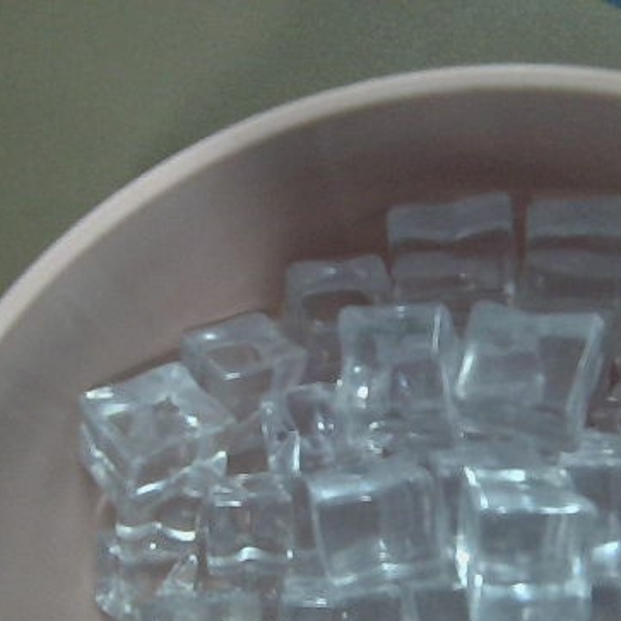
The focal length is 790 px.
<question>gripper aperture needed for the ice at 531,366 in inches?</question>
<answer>1.0 inches</answer>
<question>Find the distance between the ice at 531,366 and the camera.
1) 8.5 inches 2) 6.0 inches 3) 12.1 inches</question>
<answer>2) 6.0 inches</answer>
